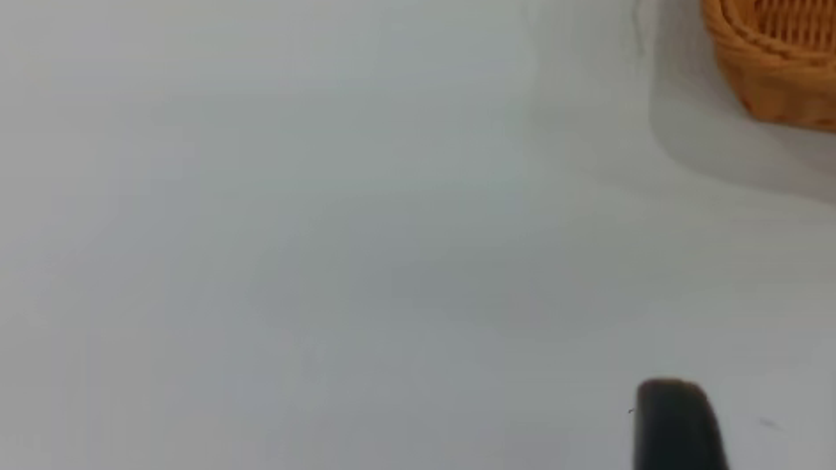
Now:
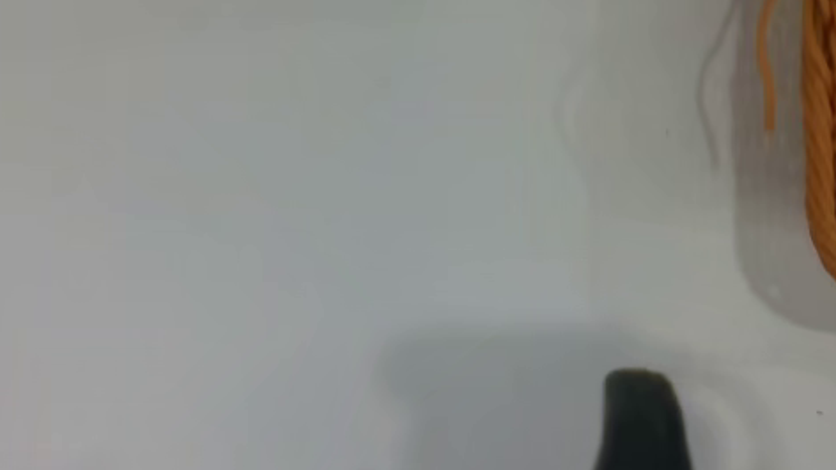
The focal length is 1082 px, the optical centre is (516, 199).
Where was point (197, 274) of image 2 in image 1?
[218, 72]
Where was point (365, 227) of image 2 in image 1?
[360, 59]
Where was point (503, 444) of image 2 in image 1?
[442, 224]
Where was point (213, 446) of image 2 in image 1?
[202, 194]
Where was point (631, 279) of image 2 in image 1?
[564, 122]
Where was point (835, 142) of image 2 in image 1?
out of view
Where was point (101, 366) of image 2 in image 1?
[124, 125]
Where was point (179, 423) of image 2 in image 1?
[178, 174]
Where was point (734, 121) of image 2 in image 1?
[659, 28]
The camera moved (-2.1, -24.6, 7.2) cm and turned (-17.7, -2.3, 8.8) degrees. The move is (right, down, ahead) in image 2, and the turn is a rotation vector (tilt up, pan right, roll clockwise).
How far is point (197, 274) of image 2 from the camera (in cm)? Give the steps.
In image 1: (218, 72)
Lens distortion: small
Corrected for the turn = (218, 72) rotated by (17.7, 2.3, -8.8) degrees = (198, -237)
Shift in y = -237 - 274 = -511 px
Pixels from centre = -237 - 199 = -436 px
Depth = (focal length * move down - pixels from centre * move ahead) / shift = (1082 * (-24.6) - (-436) * 7.2) / (-511) = (-26617.2 - (-3139.2)) / (-511) = -23478 / (-511) = 45.9 cm
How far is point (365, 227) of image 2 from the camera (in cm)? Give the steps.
In image 1: (360, 59)
Lens distortion: small
Corrected for the turn = (360, 59) rotated by (17.7, 2.3, -8.8) degrees = (344, -278)
Shift in y = -278 - 227 = -505 px
Pixels from centre = -278 - 199 = -477 px
Depth = (focal length * move down - pixels from centre * move ahead) / shift = (1082 * (-24.6) - (-477) * 7.2) / (-505) = (-26617.2 - (-3434.4)) / (-505) = -23182.8 / (-505) = 45.9 cm
